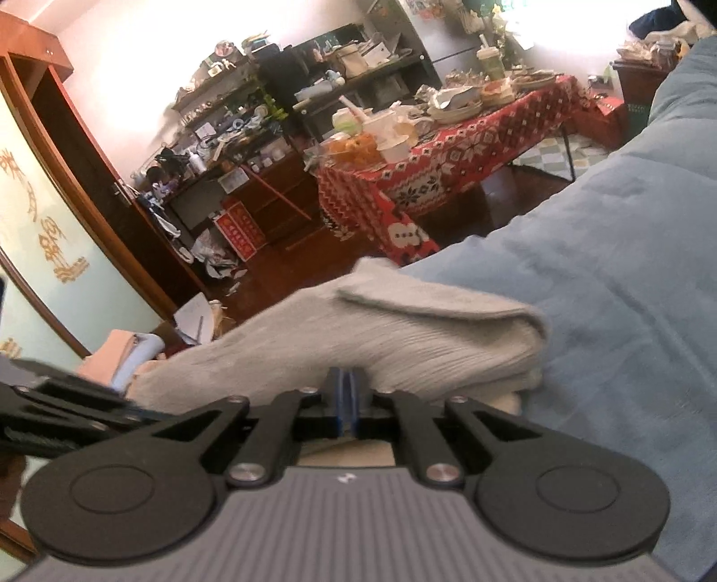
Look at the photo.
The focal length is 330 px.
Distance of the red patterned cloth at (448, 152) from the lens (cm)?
84.6 cm

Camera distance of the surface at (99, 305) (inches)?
54.3 in

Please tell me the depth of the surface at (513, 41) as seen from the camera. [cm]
162.7 cm

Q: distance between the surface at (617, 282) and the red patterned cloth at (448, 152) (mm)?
761 mm

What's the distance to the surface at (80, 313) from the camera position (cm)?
120.5 cm

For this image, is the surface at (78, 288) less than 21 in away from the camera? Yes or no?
no

